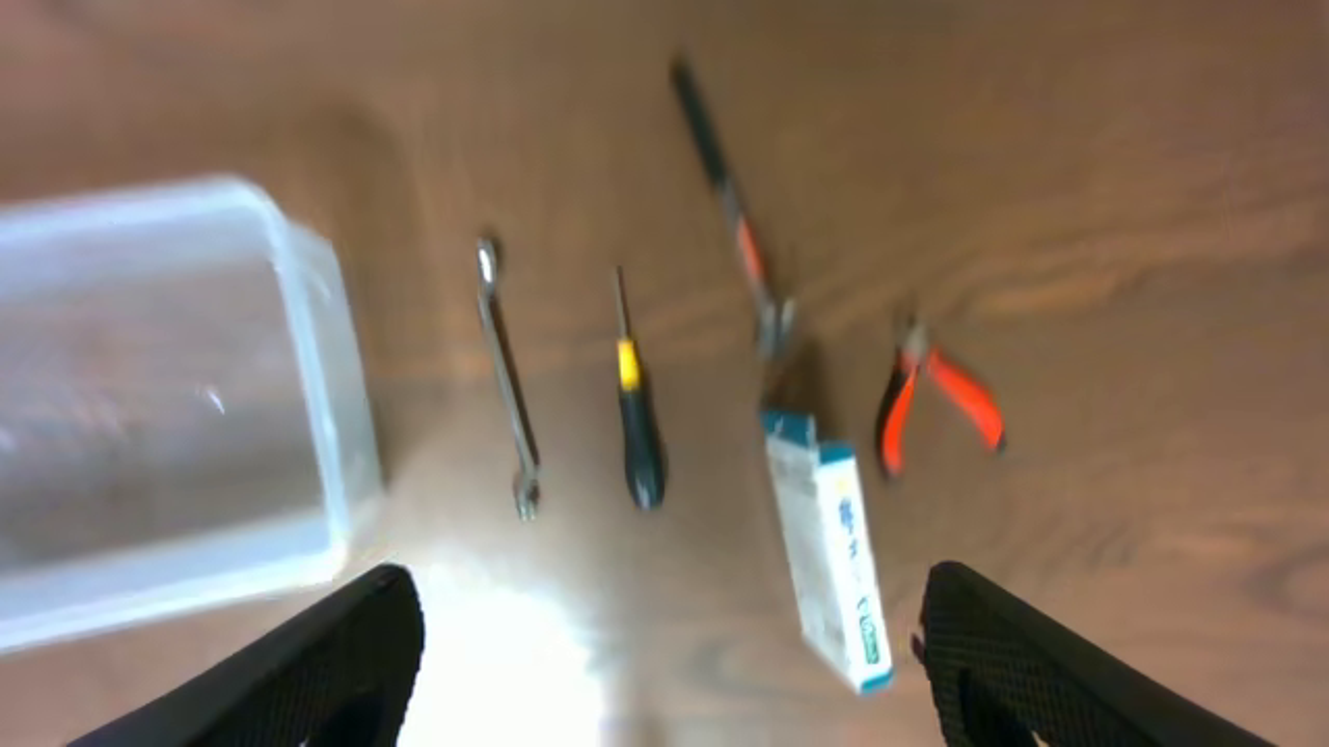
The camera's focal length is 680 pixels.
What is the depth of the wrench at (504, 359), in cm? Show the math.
Real size ≈ 17.1 cm
Opposite edges: (482, 235), (533, 517)
Size in pixels = √((533 - 482)² + (517 - 235)²) = 287 px
Depth = focal length × real size / size in pixels = 680 × 17.1 / 287 = 40.5 cm
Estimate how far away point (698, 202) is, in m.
0.41
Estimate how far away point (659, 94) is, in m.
0.40
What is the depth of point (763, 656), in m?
0.43
